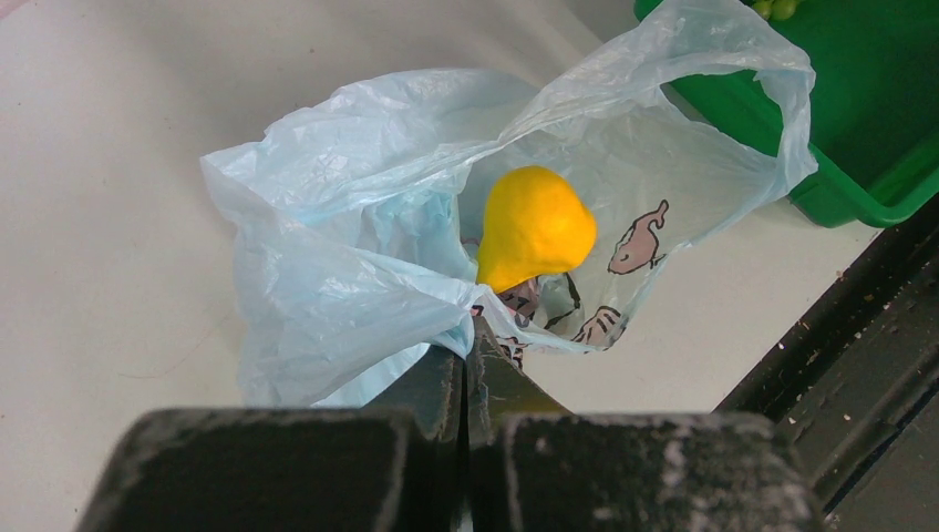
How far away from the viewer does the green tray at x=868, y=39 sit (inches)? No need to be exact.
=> The estimated depth of the green tray at x=868, y=39 from the camera is 16 inches.
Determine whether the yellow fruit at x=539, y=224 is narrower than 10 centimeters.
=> yes
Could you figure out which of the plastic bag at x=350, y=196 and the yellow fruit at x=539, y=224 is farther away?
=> Out of the plastic bag at x=350, y=196 and the yellow fruit at x=539, y=224, the one further from the camera is the yellow fruit.
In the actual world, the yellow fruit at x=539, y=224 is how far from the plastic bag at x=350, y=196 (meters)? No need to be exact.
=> The yellow fruit at x=539, y=224 and the plastic bag at x=350, y=196 sit about 0.11 meters from each other.
